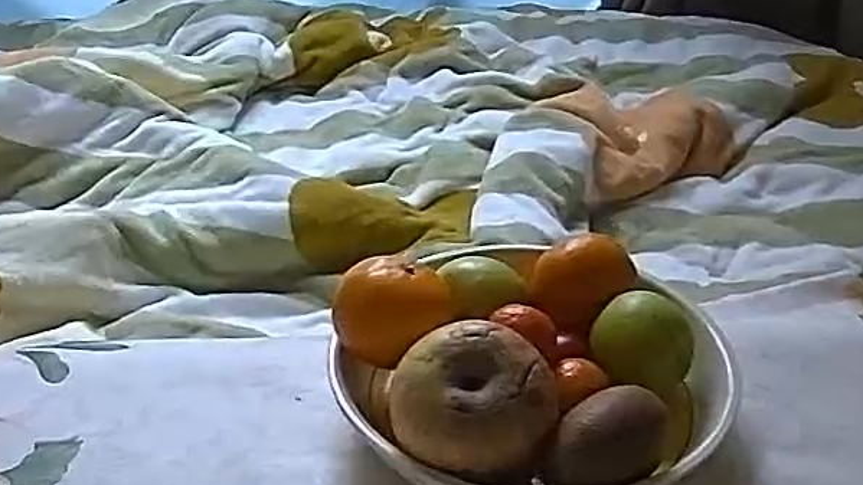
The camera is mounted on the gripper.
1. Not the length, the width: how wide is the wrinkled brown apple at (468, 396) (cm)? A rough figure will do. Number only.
7
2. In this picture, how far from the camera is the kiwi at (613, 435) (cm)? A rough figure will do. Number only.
44
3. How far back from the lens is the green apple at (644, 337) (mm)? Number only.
495
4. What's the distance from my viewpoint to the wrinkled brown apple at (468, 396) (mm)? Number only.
440
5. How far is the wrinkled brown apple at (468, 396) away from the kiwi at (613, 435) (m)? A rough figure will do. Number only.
0.06
